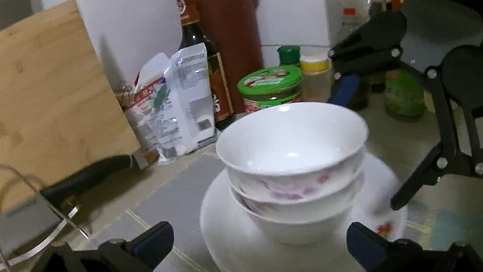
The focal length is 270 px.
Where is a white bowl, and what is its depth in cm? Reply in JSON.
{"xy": [303, 210], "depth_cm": 16.5}
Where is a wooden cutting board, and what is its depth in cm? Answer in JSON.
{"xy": [49, 113], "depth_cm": 25.2}
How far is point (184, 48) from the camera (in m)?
0.35
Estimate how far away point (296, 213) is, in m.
0.17
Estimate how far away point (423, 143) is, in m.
0.33
